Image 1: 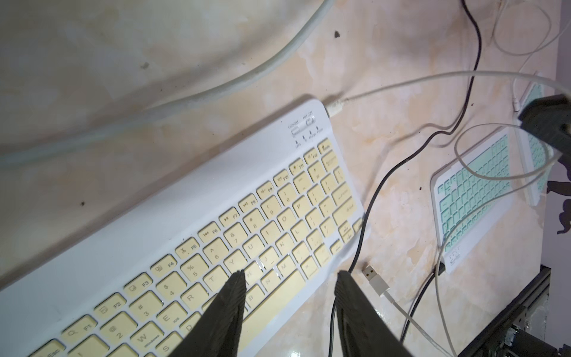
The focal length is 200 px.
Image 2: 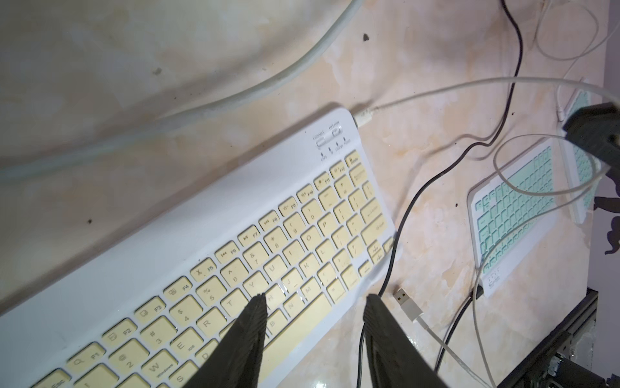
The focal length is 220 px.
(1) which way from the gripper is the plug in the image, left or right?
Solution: Right.
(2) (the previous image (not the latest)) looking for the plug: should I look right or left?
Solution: Right.
